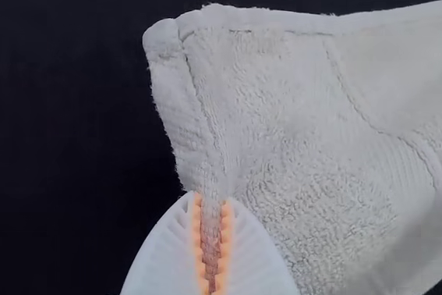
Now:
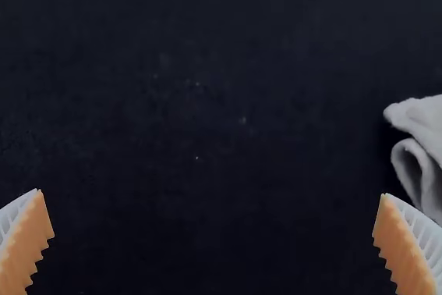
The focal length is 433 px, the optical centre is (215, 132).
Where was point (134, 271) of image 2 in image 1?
out of view
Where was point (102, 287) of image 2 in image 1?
out of view
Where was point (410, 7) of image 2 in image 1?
out of view
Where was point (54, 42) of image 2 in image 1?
out of view
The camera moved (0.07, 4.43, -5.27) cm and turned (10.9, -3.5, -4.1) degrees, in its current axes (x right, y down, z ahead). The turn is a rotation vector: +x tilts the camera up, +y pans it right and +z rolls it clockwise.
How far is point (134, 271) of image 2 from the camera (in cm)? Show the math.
Same point in image 1: out of view, so can't triangulate
Estimated depth ≈ 19.3 cm
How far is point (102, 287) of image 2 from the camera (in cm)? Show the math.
Same point in image 1: out of view, so can't triangulate
Estimated depth ≈ 18.6 cm
